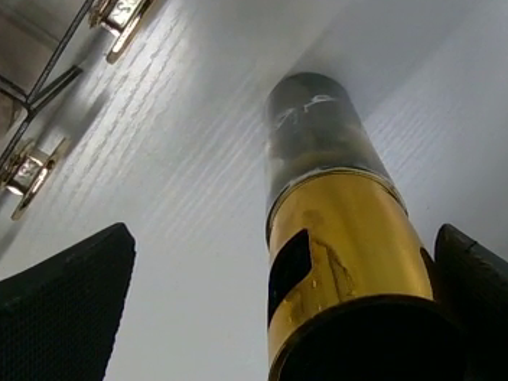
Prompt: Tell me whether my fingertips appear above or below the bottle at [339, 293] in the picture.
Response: The fingertips appear above the bottle at [339, 293] in the picture.

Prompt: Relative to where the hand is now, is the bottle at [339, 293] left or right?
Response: Going by the photo, right.

